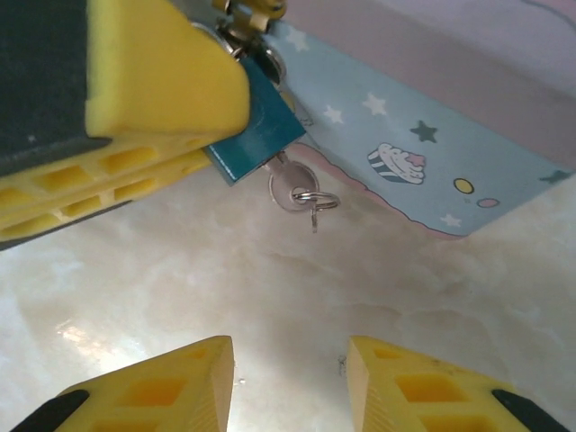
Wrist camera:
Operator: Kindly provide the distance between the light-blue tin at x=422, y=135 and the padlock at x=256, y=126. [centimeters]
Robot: 4.0
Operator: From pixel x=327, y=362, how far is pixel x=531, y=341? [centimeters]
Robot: 8.1
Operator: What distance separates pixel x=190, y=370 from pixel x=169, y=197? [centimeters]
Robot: 10.2
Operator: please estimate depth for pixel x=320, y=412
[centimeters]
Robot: 14.0
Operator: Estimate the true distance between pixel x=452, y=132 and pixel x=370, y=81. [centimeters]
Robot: 2.2
